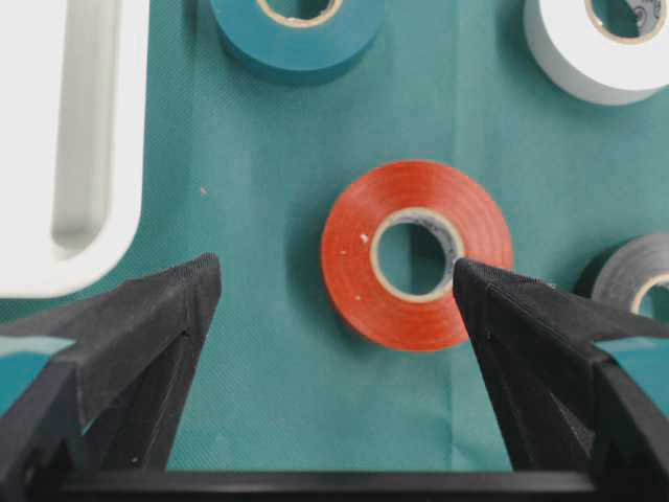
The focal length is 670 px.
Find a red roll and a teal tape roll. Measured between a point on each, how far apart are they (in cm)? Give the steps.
Red roll: at (421, 192), depth: about 26.0 cm
Teal tape roll: at (284, 49), depth: about 26.6 cm
Gap in the image plane: about 7.9 cm
Depth gap = 26.6 - 26.0 = 0.6 cm
Straight-line distance = sqrt(gap in the image plane^2 + depth gap^2) = sqrt(7.9^2 + 0.6^2) = 7.9 cm
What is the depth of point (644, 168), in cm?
29.0
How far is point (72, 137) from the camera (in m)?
0.266
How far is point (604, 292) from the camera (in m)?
0.262
